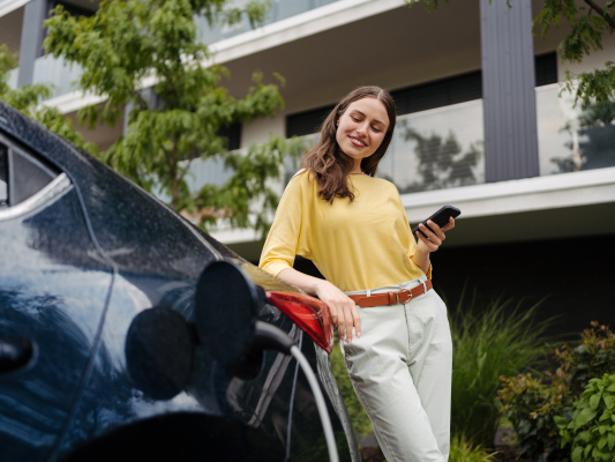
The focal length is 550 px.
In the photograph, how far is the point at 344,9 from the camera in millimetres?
8738

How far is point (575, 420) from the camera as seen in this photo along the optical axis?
307 cm

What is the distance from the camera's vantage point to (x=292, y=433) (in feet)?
3.03

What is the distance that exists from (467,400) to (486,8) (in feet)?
19.4

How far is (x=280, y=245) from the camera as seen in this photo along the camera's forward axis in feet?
5.17

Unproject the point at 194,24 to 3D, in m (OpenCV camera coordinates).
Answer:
(-1.27, -2.32, 6.14)

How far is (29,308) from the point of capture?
78 cm

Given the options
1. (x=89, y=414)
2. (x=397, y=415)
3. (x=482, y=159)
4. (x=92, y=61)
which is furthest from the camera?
(x=482, y=159)

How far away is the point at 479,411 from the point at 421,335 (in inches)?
112

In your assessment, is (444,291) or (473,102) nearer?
(473,102)

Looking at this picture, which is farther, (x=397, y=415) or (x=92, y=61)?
(x=92, y=61)

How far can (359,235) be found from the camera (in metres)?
1.69

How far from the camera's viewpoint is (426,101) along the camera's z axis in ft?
32.7

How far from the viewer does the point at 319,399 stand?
0.97 m

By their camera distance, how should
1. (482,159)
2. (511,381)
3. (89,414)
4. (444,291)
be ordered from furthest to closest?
(444,291), (482,159), (511,381), (89,414)

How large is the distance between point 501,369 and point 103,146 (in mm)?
13457

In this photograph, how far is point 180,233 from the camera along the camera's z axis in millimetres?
1021

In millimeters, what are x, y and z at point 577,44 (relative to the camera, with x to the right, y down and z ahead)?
(1655, -1142, 3351)

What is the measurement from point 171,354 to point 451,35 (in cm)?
927

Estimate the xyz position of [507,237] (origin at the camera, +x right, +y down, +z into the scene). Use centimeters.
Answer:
(313, 10, 857)

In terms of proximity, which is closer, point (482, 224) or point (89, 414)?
point (89, 414)

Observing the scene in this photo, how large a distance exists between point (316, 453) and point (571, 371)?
332cm

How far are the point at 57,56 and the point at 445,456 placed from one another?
643 centimetres
